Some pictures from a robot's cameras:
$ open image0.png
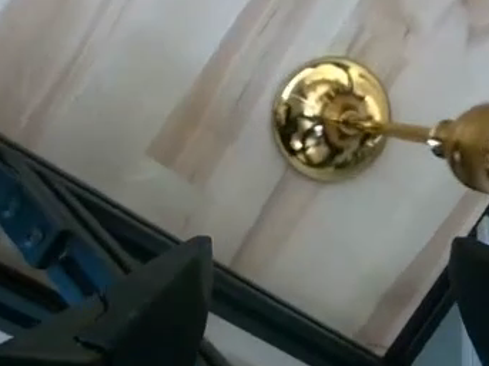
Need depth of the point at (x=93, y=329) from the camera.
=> 2.6 inches
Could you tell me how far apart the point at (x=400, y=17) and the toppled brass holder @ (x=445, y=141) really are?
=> 5.9 inches
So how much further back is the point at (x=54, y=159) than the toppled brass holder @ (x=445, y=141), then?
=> 4.4 inches
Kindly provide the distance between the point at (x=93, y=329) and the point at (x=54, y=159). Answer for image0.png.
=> 7.3 inches
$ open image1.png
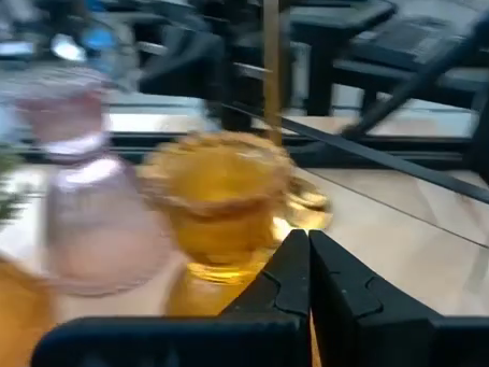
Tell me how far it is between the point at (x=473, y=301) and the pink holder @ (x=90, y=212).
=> 13.4 inches
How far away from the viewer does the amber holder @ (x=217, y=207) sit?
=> 3.8 inches
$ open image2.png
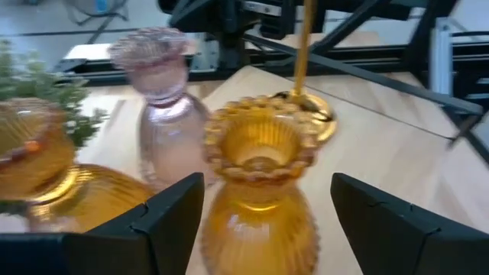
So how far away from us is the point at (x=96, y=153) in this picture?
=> 15.0 inches
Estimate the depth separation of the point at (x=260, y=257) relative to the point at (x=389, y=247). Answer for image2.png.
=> 1.1 inches
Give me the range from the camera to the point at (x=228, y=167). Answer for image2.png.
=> 3.2 inches
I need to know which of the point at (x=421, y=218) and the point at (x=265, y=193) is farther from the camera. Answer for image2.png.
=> The point at (x=265, y=193)
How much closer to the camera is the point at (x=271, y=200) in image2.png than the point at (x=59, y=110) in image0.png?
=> 5.5 inches
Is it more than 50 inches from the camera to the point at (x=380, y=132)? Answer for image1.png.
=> No
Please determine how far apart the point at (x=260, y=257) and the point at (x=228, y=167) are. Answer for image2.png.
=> 1.7 inches
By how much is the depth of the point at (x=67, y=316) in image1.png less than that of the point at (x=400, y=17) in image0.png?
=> 3.3 inches
